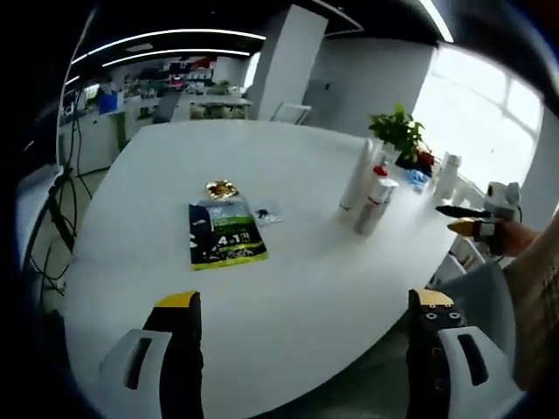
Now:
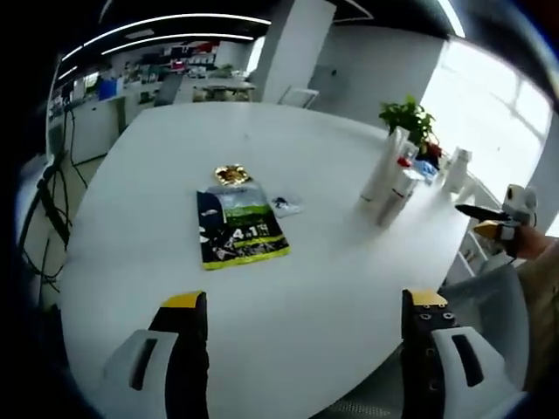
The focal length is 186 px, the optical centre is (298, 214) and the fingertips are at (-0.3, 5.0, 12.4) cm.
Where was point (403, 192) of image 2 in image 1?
[378, 199]
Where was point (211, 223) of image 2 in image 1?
[201, 231]
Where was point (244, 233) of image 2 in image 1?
[228, 240]
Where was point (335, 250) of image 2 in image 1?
[312, 256]
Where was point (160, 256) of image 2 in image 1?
[155, 259]
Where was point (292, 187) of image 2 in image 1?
[274, 199]
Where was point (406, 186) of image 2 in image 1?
[381, 193]
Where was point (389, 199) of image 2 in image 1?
[365, 207]
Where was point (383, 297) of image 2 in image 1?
[361, 298]
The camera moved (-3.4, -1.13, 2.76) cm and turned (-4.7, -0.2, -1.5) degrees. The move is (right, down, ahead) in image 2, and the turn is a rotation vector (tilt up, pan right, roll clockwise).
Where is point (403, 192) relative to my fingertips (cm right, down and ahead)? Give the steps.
In image 1: (378, 199)
Lens distortion: too large to triangulate
Depth by eye: about 29.0 cm
Right of the camera: about 18.5 cm
Down from the camera: about -3.9 cm
Offset = (right, down, depth) - fingertips = (18.5, -3.9, 29.0) - (-0.3, 5.0, 12.4) = (18.8, -8.9, 16.6) cm
Between the fingers? no
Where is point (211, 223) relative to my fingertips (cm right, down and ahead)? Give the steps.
In image 1: (201, 231)
Lens distortion: too large to triangulate
Depth by eye: about 24.1 cm
Right of the camera: about -12.2 cm
Down from the camera: about 1.2 cm
Offset = (right, down, depth) - fingertips = (-12.2, 1.2, 24.1) - (-0.3, 5.0, 12.4) = (-11.9, -3.8, 11.7) cm
Between the fingers? no
